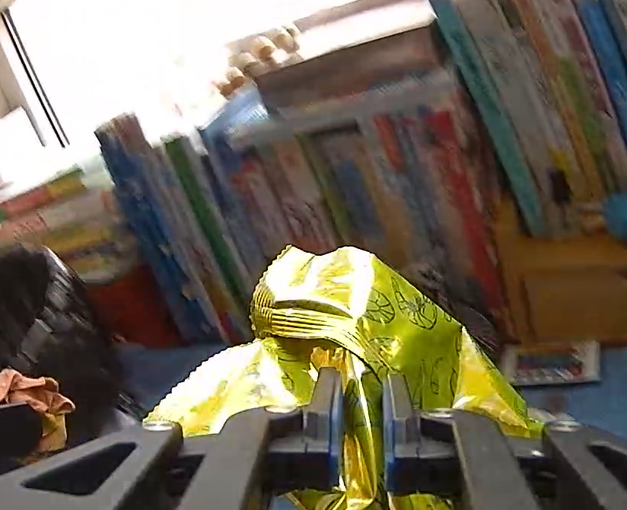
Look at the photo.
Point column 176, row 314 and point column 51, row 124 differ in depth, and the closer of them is point column 176, row 314.
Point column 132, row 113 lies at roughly 500 millimetres from the camera.
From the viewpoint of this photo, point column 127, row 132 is 504 millimetres away.
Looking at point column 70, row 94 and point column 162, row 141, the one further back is point column 70, row 94.
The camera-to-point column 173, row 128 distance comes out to 532 millimetres.
